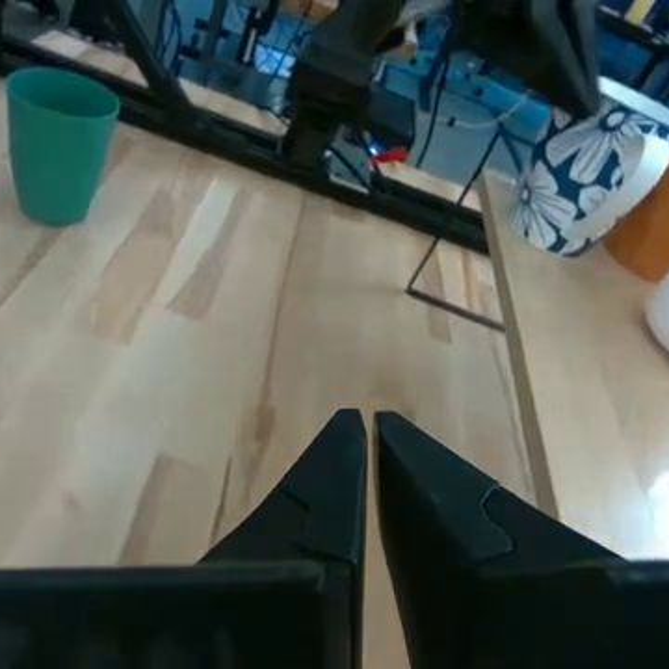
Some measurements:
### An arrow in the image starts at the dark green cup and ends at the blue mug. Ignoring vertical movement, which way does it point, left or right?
Right

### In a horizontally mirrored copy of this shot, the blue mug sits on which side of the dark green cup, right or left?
Left

